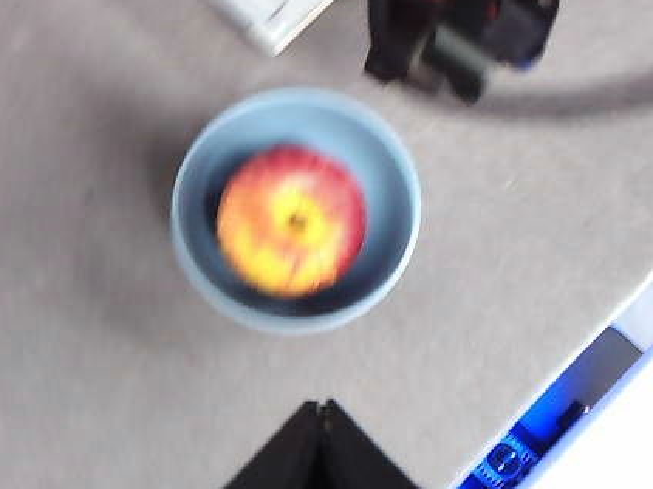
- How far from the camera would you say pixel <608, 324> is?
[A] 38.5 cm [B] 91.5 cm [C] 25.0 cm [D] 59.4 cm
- A
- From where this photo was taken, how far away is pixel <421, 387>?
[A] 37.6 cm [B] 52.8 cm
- A
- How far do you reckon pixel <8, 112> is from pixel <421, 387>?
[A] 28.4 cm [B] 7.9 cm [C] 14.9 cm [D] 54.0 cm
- A
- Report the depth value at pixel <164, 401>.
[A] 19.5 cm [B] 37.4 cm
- B
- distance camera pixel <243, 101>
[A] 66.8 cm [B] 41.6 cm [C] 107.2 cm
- B
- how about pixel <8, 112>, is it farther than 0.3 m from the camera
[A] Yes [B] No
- A
